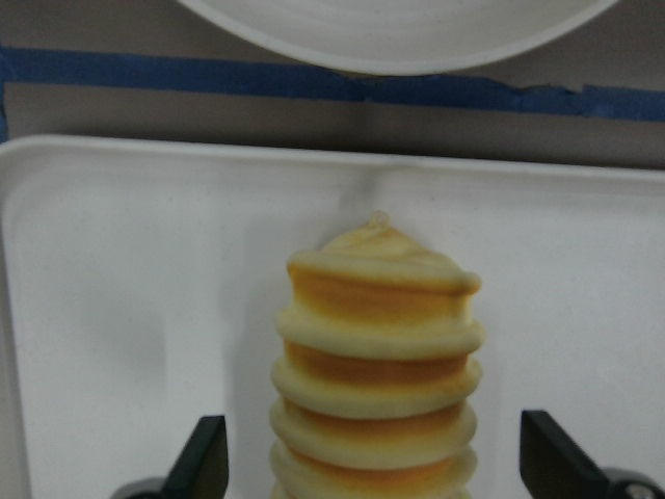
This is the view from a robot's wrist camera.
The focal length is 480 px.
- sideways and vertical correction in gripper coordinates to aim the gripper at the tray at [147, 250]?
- left by 7.4 cm and up by 5.7 cm
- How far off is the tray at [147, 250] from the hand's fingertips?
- approximately 9.4 cm
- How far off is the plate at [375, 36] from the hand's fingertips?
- approximately 12.0 cm
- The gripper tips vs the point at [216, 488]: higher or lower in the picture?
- higher
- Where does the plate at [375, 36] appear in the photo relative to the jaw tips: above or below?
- above
